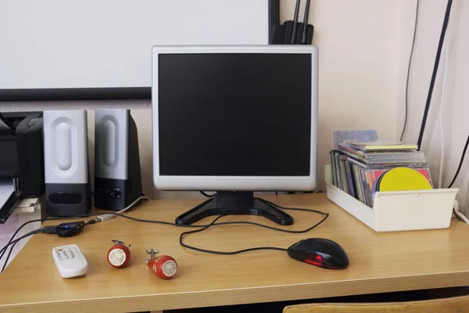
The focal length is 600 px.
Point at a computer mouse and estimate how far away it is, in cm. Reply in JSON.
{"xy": [320, 253], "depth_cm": 103.6}
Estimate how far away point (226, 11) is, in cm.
152.7
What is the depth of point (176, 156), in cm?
130.1
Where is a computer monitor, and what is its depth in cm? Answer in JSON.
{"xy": [234, 125], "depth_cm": 129.2}
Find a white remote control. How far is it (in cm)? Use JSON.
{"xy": [69, 260], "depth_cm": 103.3}
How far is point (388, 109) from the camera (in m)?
1.641
